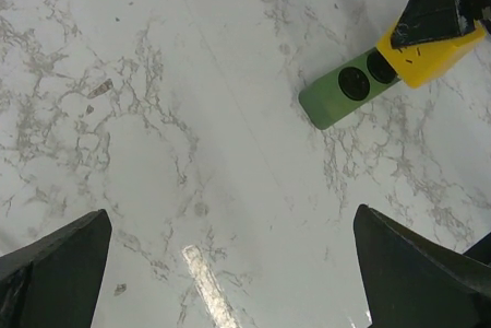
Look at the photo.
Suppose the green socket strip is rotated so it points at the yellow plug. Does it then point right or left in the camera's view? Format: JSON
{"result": "right"}
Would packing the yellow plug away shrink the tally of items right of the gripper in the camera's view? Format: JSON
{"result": "yes"}
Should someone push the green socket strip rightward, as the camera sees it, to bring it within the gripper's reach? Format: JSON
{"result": "no"}
